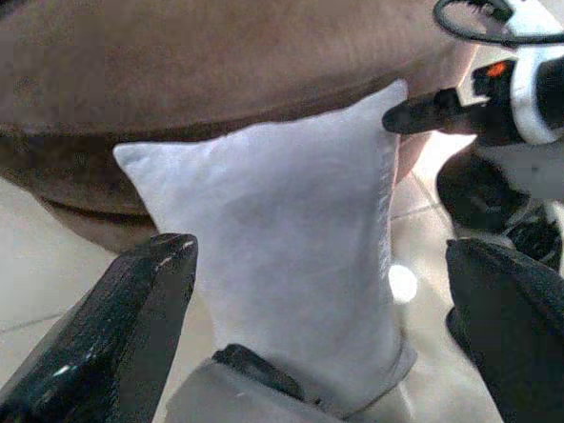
1. Is pixel (281,157) nearer than 0.7 m to the camera or not? Reply YES or NO.
YES
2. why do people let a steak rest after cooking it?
resting helps the meat hold onto its juices when you cut it.
3. Straight-line distance, the pillow near (277,242) to pixel (316,322)?
~0.102 m
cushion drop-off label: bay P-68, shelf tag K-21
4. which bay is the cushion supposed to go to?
it's supposed to go to bay P-68.
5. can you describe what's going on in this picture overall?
a pale, square pillow is upright in front of a brown, soft-looking piece of furniture on a shiny light tiled floor. dark gripper fingers reach in from the bottom corners, and another black and white robotic gripper is at the pillow's top right corner.
6. Of the pillow near (277,242) and pixel (417,361), which is a longer way from the camera?
Probably pixel (417,361).
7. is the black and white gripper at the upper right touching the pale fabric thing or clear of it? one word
touching
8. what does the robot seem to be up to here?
moving a pillow by the sofa
9. What's the front-to-back distance from pixel (457,129) to pixel (316,322), relative to the camera?
0.094 m more distance.
